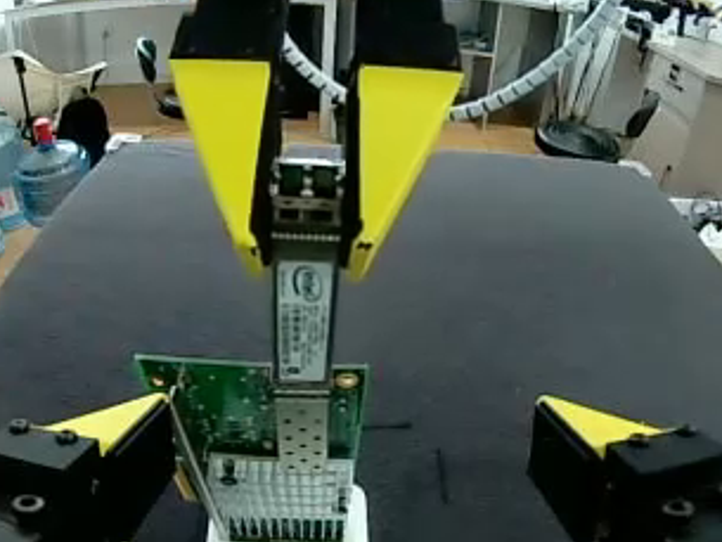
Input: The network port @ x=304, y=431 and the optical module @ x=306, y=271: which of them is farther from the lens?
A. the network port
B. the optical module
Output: A
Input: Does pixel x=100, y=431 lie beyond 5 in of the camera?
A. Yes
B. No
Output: B
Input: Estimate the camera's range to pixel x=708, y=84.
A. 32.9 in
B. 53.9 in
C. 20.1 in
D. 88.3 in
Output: B
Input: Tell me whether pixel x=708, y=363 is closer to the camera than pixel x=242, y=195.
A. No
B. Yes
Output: A
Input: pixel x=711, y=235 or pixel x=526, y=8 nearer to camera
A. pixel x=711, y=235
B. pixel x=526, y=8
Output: A
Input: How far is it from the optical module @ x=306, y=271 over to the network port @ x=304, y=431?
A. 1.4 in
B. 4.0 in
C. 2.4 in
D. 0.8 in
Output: C
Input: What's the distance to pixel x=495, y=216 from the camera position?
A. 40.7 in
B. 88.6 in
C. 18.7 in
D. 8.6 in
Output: C
